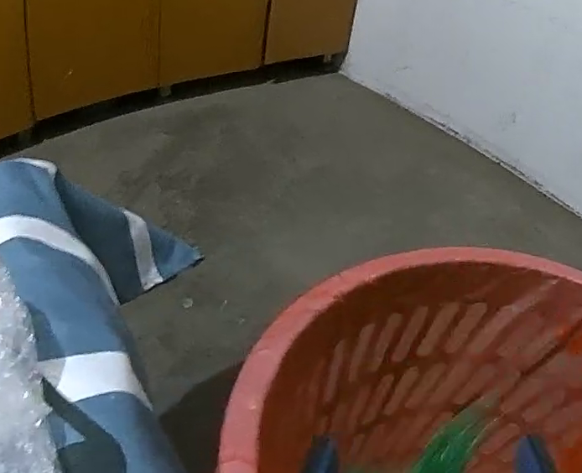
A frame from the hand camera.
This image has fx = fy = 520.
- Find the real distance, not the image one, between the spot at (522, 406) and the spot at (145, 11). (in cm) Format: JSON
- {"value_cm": 146.9}
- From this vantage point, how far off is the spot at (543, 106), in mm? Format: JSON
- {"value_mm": 1259}
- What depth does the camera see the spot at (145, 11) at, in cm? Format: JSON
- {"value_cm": 139.0}
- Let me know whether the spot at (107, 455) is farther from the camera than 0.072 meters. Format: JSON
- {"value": true}
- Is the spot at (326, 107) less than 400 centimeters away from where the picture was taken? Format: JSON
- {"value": true}
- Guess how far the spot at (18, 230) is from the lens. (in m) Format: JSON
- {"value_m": 0.274}
